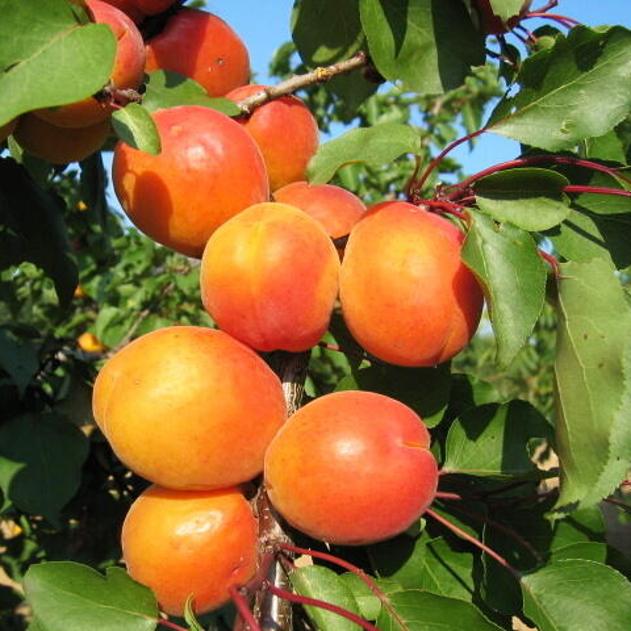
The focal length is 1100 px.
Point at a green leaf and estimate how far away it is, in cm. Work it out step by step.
Pixel: (602, 380)
Edge pixels: (597, 501), (605, 262)
Size in the image = √((605 − 597)² + (501 − 262)²) = 239 px
Actual size ≈ 6.5 cm
Depth = focal length × actual size / size in the image = 1100 × 6.5 / 239 = 29.9 cm
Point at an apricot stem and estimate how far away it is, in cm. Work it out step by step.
Pixel: (303, 82)
Edge pixels: (238, 107), (367, 55)
Size in the image = √((367 − 238)² + (107 − 55)²) = 139 px
Actual size ≈ 4.7 cm
Depth = focal length × actual size / size in the image = 1100 × 4.7 / 139 = 37.2 cm
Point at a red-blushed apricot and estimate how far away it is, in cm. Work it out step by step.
Pixel: (189, 408)
Edge pixels: (93, 389), (280, 425)
Size in the image = √((280 − 93)² + (425 − 389)²) = 190 px
Actual size ≈ 5.3 cm
Depth = focal length × actual size / size in the image = 1100 × 5.3 / 190 = 30.7 cm
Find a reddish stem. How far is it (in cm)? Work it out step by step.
Pixel: (473, 542)
Edge pixels: (427, 509), (519, 575)
Size in the image = √((519 − 427)² + (575 − 509)²) = 113 px
Actual size ≈ 3.5 cm
Depth = focal length × actual size / size in the image = 1100 × 3.5 / 113 = 34.1 cm
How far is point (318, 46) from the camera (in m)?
0.41
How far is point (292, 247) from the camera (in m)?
0.31
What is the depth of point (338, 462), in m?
0.30
